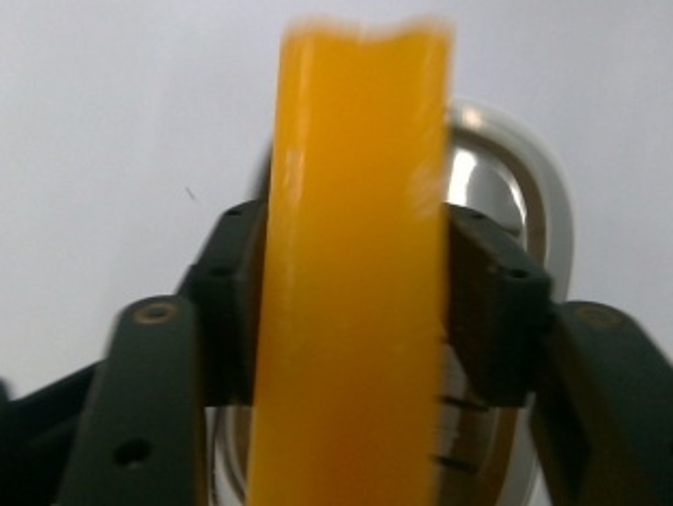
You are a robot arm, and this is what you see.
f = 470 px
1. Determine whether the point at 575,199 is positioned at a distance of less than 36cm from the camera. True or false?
true
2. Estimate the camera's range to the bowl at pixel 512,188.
17.8cm
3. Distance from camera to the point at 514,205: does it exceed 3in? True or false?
true
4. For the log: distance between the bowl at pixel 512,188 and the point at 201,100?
12.7cm
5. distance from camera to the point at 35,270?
18.1cm
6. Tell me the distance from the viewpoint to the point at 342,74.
7.6cm
